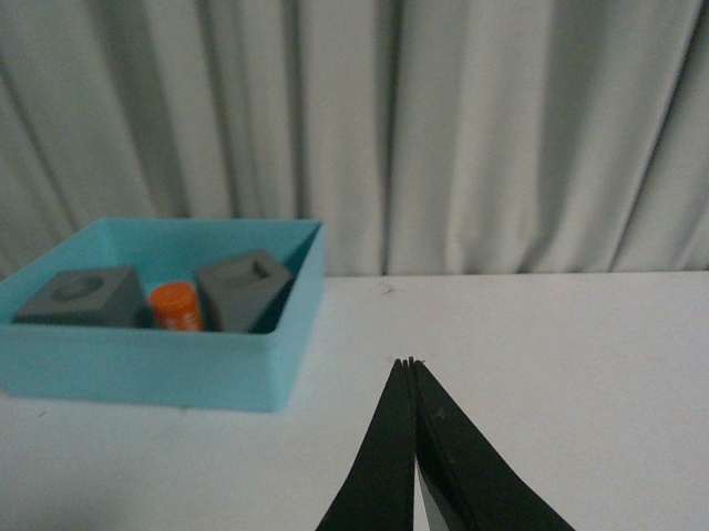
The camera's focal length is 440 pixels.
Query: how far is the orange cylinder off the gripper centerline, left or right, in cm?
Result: 19.3 to the left
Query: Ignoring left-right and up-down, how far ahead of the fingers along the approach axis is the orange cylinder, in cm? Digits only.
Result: 29.4
